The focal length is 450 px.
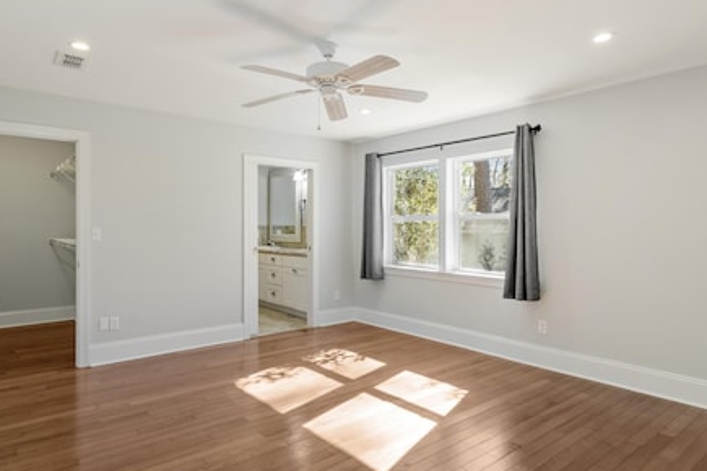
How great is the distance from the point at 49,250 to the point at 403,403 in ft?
17.1

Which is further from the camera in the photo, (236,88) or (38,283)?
(38,283)

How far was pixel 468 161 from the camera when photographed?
513cm

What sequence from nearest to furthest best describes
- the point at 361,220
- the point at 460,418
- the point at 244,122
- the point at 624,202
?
1. the point at 460,418
2. the point at 624,202
3. the point at 244,122
4. the point at 361,220

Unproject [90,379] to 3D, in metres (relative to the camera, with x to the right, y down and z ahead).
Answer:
(-2.26, 1.22, 3.77)

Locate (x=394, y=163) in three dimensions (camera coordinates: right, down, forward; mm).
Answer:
(502, -940, 5797)

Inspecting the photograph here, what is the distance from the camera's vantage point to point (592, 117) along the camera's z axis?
4009 millimetres

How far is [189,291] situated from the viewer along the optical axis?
187 inches

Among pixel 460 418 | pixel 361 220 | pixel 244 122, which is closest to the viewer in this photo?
pixel 460 418

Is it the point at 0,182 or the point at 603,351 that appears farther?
the point at 0,182

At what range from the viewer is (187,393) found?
138 inches

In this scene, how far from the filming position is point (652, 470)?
2.58 metres

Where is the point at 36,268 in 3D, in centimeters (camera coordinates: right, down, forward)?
(-422, 44, 575)

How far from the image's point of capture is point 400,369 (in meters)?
4.21

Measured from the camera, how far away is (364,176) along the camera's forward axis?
605 cm

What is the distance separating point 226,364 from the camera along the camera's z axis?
14.0 ft

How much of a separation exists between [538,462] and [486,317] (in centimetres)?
228

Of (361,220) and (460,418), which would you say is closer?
(460,418)

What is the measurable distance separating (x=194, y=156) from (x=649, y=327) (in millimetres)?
4471

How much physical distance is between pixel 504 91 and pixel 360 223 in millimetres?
2769

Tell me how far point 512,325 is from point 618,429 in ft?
5.17

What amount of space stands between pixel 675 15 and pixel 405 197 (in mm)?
3522

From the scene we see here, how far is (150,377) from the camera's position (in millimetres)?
3838
